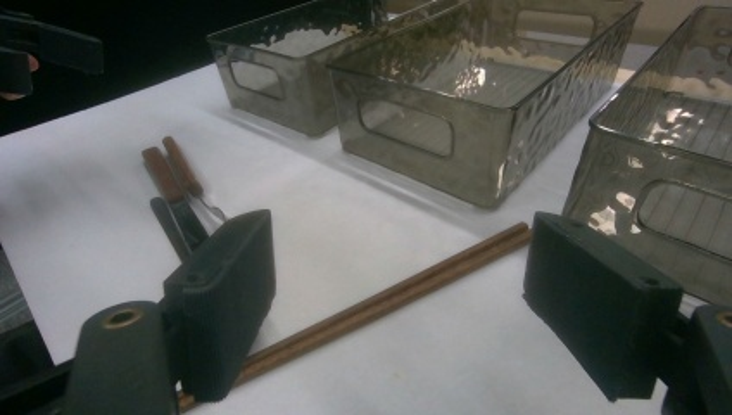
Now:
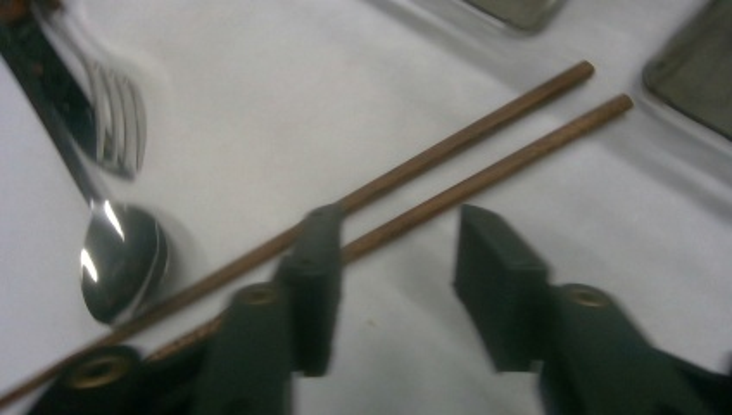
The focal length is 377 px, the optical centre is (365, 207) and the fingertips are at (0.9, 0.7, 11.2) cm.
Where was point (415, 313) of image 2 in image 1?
[422, 364]
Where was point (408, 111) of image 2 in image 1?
[416, 249]
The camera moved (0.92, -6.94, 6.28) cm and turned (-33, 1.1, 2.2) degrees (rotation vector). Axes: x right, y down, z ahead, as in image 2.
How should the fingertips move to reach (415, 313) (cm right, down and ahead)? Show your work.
Match in image 1: (422, 364)
Lens distortion: small
Corrected for the turn = (422, 364) rotated by (33, -1.1, -2.2) degrees = (413, 136)
Disparity in y = 136 - 313 = -177 px
Pixels from centre = 136 - 207 = -71 px
Depth = (focal length * move down - pixels from centre * move ahead) / disparity = (377 * (-6.94) - (-71) * 6.28) / (-177) = (-2616.38 - (-445.88)) / (-177) = -2170.5 / (-177) = 12.3 cm
Right of the camera = (x - centre x) * depth / focal length = (415 - 365) * 12.3 / 377 = 1.6 cm
Down from the camera = (y - centre y) * depth / focal length = (313 - 207) * 12.3 / 377 = 3.5 cm
From the fingertips = (right, down, depth) - fingertips = (1.6, 3.5, 12.3) - (0.9, 0.7, 11.2) = (0.7, 2.8, 1.1) cm
Between the fingers? no
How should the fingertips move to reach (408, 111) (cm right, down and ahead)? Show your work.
Match in image 1: (416, 249)
Lens distortion: small
Corrected for the turn = (416, 249) rotated by (33, -1.1, -2.2) degrees = (411, 16)
Disparity in y = 16 - 111 = -95 px
Pixels from centre = 16 - 207 = -191 px
Depth = (focal length * move down - pixels from centre * move ahead) / disparity = (377 * (-6.94) - (-191) * 6.28) / (-95) = (-2616.38 - (-1199.48)) / (-95) = -1416.9 / (-95) = 14.9 cm
Right of the camera = (x - centre x) * depth / focal length = (408 - 365) * 14.9 / 377 = 1.7 cm
Down from the camera = (y - centre y) * depth / focal length = (111 - 207) * 14.9 / 377 = -3.8 cm
From the fingertips = (right, down, depth) - fingertips = (1.7, -3.8, 14.9) - (0.9, 0.7, 11.2) = (0.8, -4.5, 3.7) cm
Between the fingers? no
